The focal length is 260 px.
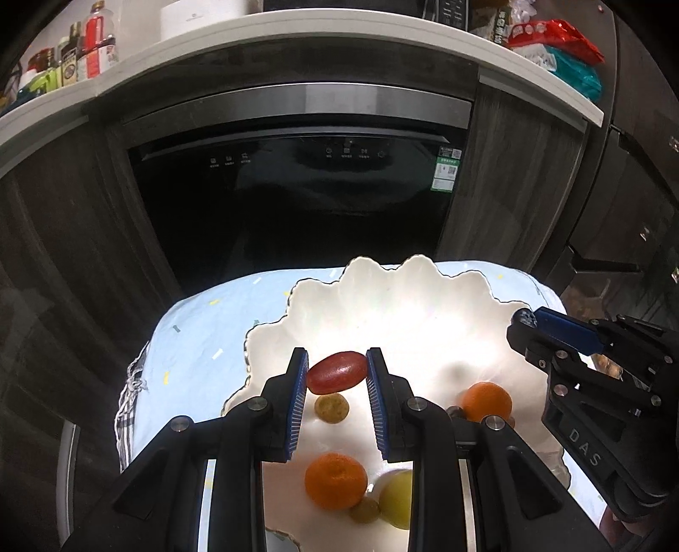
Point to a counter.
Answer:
[254, 30]

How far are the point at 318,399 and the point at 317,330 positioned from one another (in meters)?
0.060

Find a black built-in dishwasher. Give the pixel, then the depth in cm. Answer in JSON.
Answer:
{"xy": [306, 187], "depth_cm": 40.9}

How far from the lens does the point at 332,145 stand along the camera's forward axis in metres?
0.358

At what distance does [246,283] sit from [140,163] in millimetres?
319

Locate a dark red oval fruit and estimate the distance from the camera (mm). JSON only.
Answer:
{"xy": [337, 376], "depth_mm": 110}

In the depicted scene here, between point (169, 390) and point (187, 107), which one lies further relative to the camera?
point (187, 107)

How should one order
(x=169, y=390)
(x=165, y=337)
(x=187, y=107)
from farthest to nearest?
(x=187, y=107) > (x=165, y=337) > (x=169, y=390)

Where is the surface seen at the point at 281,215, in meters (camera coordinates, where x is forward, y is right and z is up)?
(0.446, -0.098, 0.131)

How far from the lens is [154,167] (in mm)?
337

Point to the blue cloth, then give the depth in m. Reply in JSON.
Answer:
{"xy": [211, 327], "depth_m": 0.266}

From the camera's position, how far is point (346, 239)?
49.7 centimetres

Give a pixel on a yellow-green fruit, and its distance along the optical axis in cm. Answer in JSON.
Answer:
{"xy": [399, 492], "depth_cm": 12.8}

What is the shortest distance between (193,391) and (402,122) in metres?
0.447

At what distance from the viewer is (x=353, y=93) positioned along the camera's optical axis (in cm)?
29.5

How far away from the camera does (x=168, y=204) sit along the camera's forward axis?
1.301 ft

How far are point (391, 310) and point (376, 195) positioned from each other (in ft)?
0.825

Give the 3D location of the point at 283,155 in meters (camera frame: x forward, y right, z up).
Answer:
(0.364, -0.083, 0.208)

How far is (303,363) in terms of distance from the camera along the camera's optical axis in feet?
0.357

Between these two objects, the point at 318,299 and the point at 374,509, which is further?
the point at 318,299

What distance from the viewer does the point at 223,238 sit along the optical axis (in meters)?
0.470

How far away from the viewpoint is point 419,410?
0.232ft

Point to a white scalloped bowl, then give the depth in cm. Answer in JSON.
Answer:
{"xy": [424, 306], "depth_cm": 25.6}
